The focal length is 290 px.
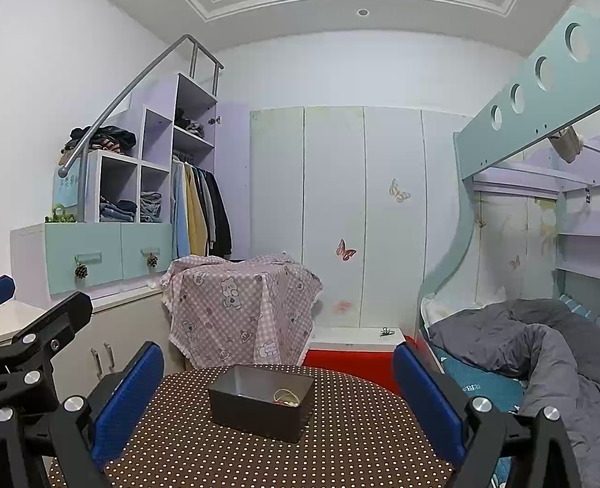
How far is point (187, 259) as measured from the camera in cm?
129.9

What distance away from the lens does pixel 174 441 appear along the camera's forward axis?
30.8cm

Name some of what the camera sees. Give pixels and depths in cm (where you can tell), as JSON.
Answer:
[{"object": "brown polka-dot cloth", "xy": [279, 479], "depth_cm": 25.8}, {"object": "grey duvet", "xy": [558, 354]}, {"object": "dark rectangular box", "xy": [260, 403], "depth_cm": 33.7}]

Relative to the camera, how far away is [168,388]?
0.456m

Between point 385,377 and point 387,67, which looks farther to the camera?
point 387,67

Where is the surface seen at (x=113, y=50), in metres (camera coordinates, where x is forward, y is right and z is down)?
(1.151, -1.056, -1.175)

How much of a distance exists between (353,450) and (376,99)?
1.887 metres

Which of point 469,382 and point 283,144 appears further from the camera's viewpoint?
point 283,144

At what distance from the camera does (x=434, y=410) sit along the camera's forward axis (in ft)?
0.256

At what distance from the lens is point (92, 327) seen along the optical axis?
0.742 metres

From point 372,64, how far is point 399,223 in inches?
43.88

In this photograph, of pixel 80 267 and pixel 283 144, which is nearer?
pixel 80 267

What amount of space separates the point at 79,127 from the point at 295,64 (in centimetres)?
145.6

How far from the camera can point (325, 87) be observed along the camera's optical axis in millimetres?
1741

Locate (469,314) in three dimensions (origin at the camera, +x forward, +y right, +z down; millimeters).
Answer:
(1340, 930, 363)

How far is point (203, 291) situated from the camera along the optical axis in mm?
1170

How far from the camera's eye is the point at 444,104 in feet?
5.221

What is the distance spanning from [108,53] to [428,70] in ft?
6.661
